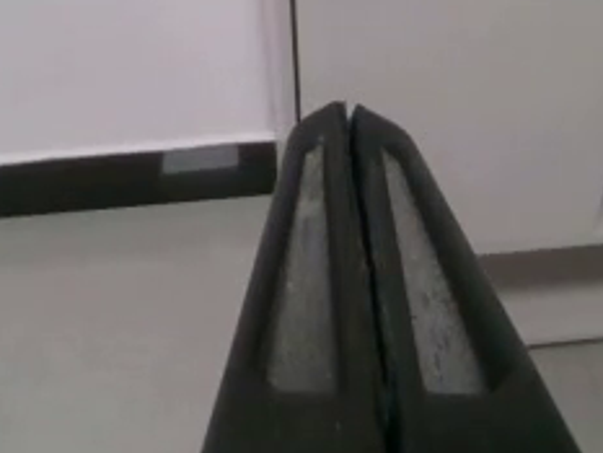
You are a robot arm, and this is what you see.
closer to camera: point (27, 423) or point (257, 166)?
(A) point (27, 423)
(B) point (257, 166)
A
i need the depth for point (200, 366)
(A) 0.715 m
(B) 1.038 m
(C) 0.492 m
A
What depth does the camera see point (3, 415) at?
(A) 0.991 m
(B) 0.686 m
B
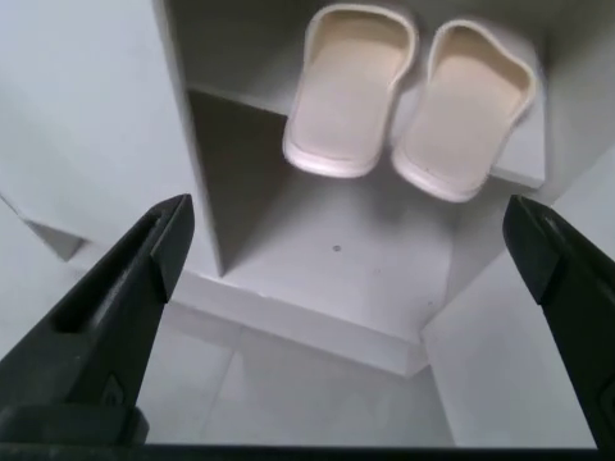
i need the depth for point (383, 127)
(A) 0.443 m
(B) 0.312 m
B
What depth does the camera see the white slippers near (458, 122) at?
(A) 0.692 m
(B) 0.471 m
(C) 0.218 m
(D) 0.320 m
D
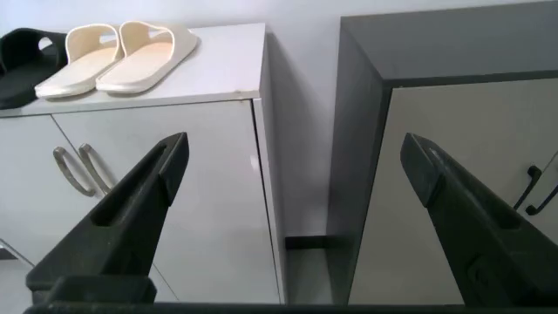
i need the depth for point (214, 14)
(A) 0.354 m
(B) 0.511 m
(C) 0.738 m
B
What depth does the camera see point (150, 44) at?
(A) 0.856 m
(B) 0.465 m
B
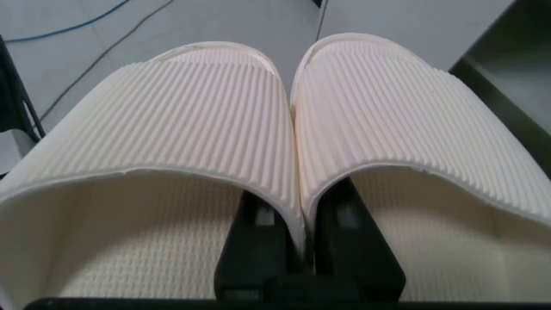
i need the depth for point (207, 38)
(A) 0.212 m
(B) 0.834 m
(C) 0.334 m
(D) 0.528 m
B
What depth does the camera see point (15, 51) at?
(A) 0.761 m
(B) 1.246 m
A
